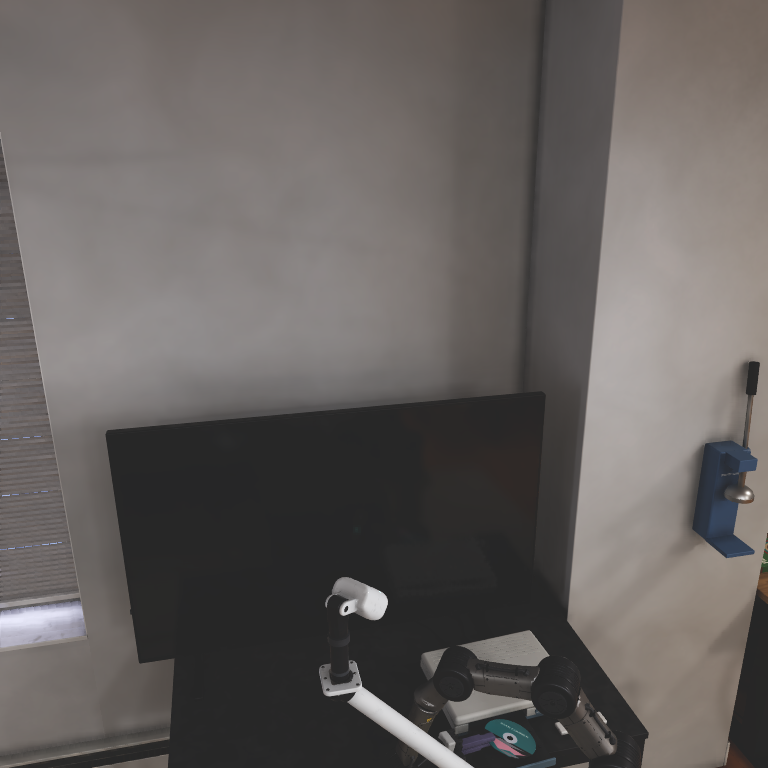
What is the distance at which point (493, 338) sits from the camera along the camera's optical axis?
2280 millimetres

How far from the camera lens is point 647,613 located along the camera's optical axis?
7.351 feet

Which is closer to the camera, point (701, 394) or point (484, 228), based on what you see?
point (701, 394)

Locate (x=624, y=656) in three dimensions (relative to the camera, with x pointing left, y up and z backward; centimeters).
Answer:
(-75.1, -85.1, -227.8)

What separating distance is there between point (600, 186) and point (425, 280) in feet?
1.92

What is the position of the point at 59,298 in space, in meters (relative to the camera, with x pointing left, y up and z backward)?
(0.871, 0.229, -1.956)

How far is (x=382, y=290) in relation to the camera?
2149 mm

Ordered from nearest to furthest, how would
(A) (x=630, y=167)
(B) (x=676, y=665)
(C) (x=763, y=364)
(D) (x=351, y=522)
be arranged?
(A) (x=630, y=167)
(D) (x=351, y=522)
(C) (x=763, y=364)
(B) (x=676, y=665)

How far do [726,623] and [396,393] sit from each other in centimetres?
128.9

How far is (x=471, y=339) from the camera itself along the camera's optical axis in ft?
7.43

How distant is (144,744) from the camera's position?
8.126ft

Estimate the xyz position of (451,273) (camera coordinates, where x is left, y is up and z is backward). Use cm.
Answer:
(-20.2, 33.0, -218.0)

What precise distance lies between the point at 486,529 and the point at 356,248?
873mm

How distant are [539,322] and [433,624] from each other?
944 mm

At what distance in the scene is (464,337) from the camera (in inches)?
88.87

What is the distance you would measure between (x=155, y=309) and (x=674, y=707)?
2073 mm

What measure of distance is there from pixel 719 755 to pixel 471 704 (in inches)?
53.12

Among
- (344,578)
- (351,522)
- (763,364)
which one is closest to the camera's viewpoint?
(344,578)

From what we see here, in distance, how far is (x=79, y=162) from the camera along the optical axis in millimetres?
1860

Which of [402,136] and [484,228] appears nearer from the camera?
[402,136]

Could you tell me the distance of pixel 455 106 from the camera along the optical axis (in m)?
2.02

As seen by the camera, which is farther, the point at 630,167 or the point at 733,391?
the point at 733,391

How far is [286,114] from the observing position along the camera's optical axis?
6.343ft
